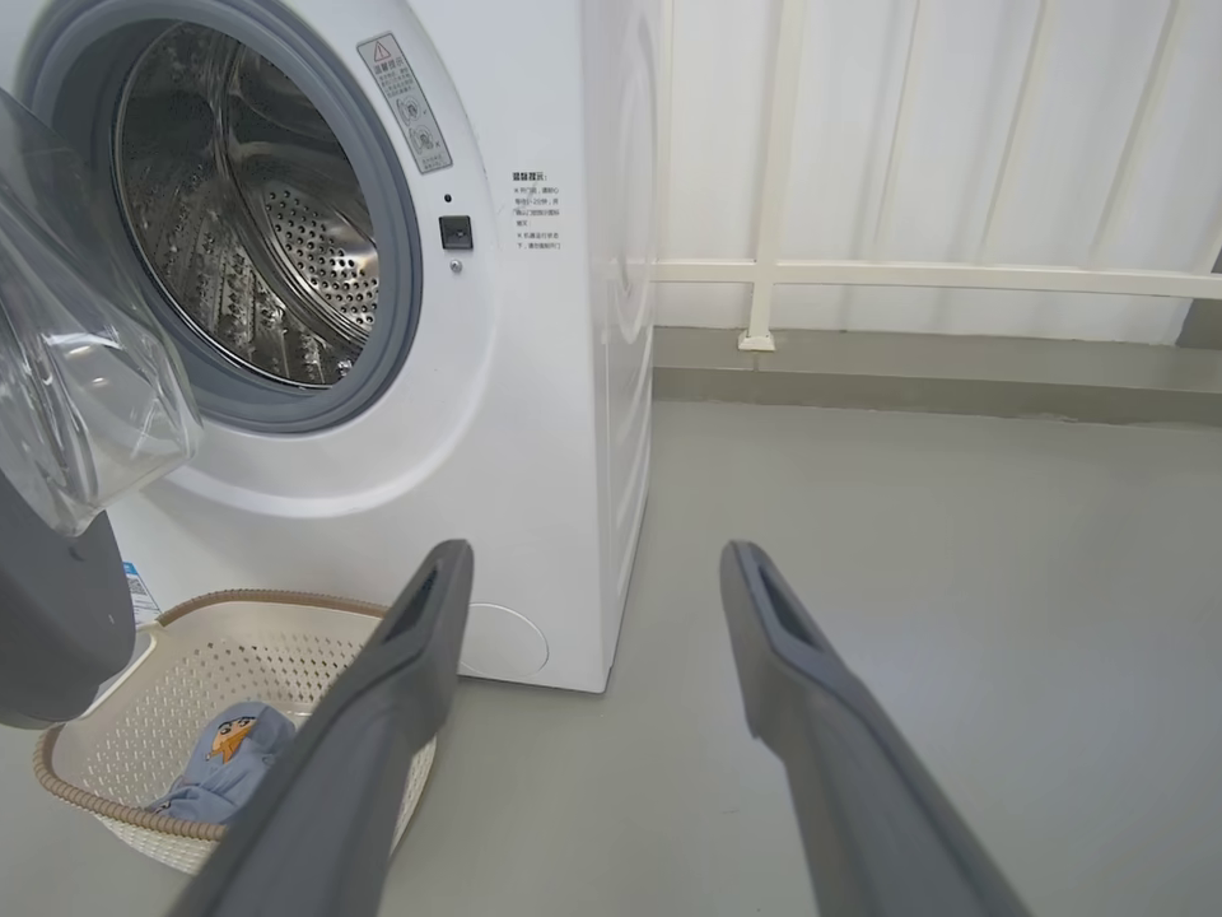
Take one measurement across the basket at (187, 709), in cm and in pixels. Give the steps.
Actual span ≈ 23.0 cm
Opposite edges: (104, 823), (275, 591)
Span in pixels = sqrt((275 - 104)^2 + (823 - 591)^2) = 288 px
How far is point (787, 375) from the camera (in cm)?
116.7
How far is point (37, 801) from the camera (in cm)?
56.9
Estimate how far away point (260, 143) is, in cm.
71.2
